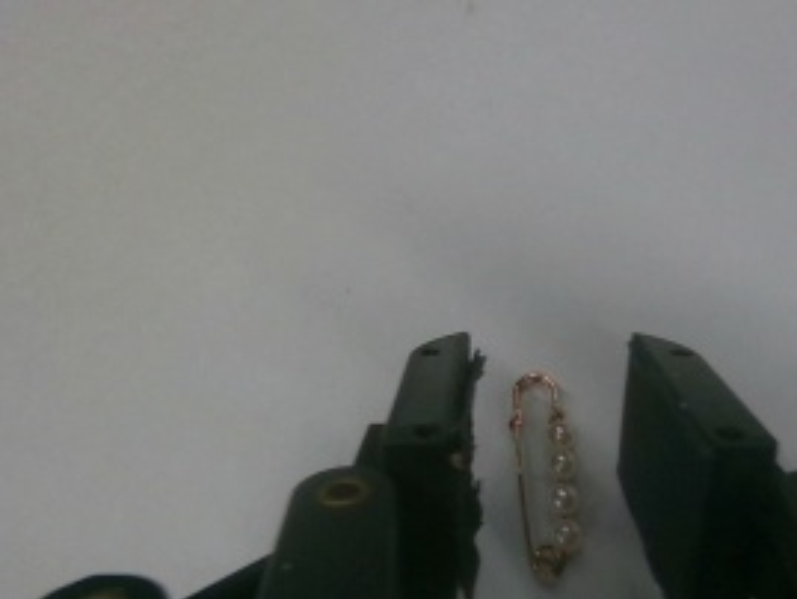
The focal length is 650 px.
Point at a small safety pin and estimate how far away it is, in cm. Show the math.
Location: (552, 553)
Endpoints: (534, 371), (559, 574)
Span in the image = √((559 - 534)² + (574 - 371)²) = 205 px
Real span ≈ 3.9 cm
Distance = focal length × real span / span in the image = 650 × 3.9 / 205 = 12.4 cm
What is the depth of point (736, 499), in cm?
7.2
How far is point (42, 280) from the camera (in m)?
0.148
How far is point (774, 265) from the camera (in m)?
0.139
